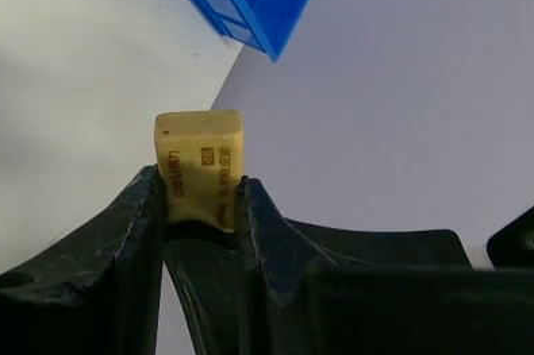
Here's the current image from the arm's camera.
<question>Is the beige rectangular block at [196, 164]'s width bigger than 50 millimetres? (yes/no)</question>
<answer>No</answer>
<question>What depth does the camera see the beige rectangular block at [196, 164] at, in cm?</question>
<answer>13.4 centimetres</answer>
